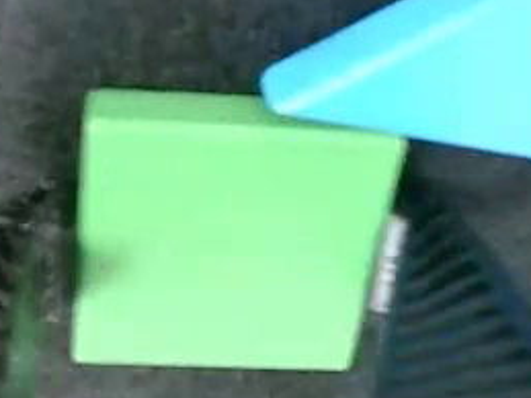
<question>Compared to 0.7 inches, is the green square seen at column 228, row 224 wider? Reply YES or NO.</question>
<answer>YES.</answer>
